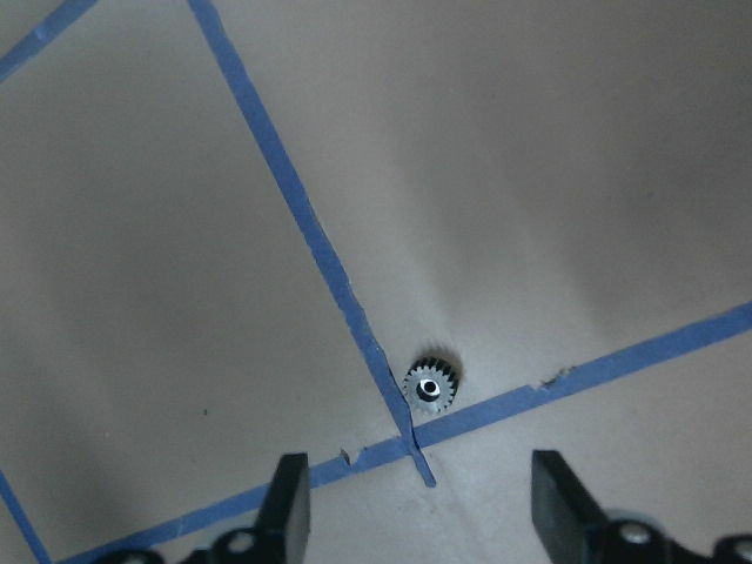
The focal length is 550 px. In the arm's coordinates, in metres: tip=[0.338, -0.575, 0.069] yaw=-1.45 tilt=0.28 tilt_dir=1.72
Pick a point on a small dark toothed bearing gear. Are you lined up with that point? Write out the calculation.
Small dark toothed bearing gear: pixel (429, 387)
Spot straight below the gripper: (455, 397)
Error right in the image ≈ -0.011 m
Error up in the image ≈ 0.003 m
Image right, in the arm's axes = (cos(yaw), sin(yaw)) = (cos(-1.45), sin(-1.45)) = (0.121, -0.993)
Image up, in the arm's axes = (-sin(yaw), cos(yaw)) = (0.993, 0.121)
Move = error right × image right + error up × image up = -0.011 × (0.121, -0.993) + 0.003 × (0.993, 0.121) = (0.002, 0.011) m
Target = tip + move = (0.338, -0.575) + (0.002, 0.011) = (0.340, -0.564) m
Distance to move = √(0.002² + 0.011²) = 0.011 m
Lined up (within 0.02 m)? 0.011 < 0.02, so yes
